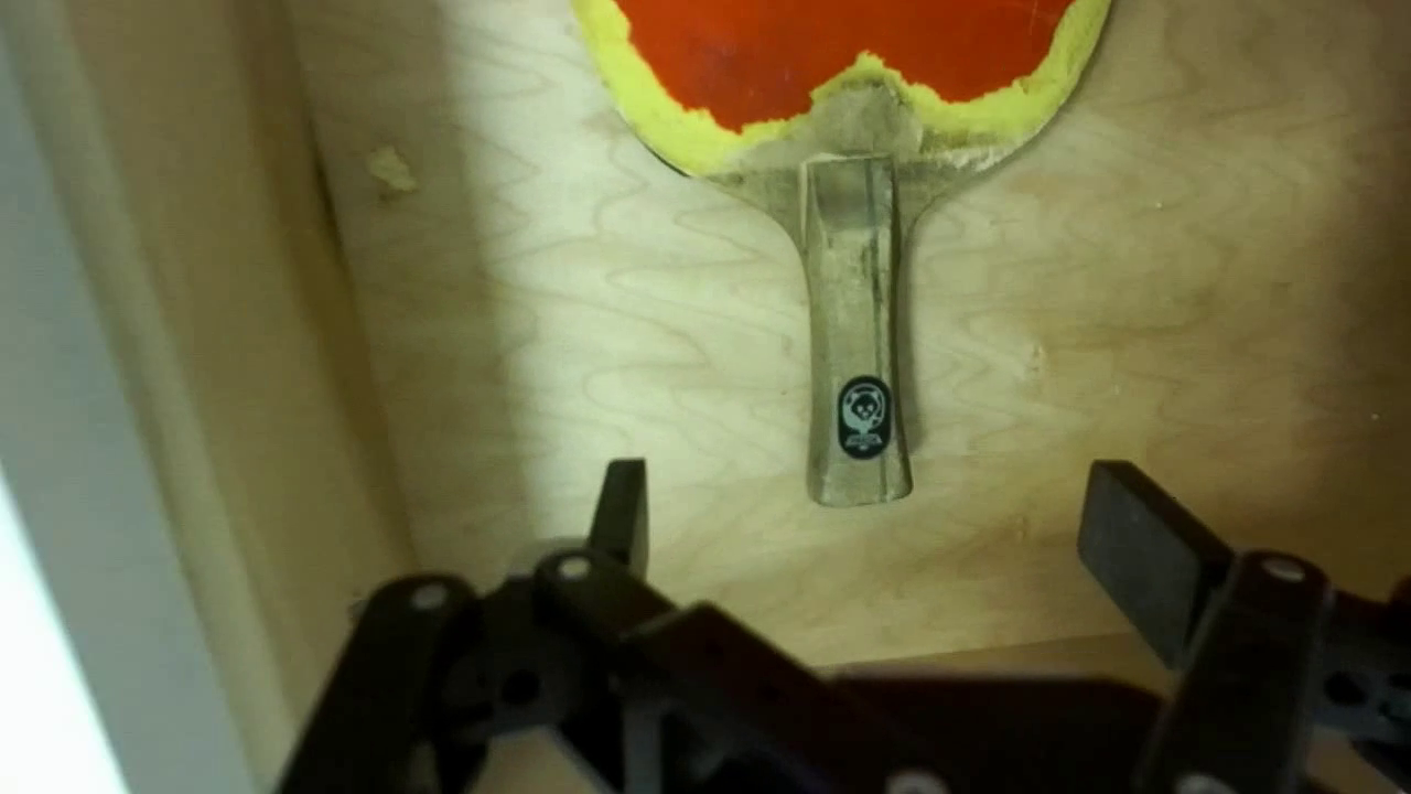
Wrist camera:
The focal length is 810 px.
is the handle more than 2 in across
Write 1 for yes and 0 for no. 0
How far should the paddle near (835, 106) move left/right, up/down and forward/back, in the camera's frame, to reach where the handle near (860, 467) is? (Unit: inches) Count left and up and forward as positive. (0, -4, 1)
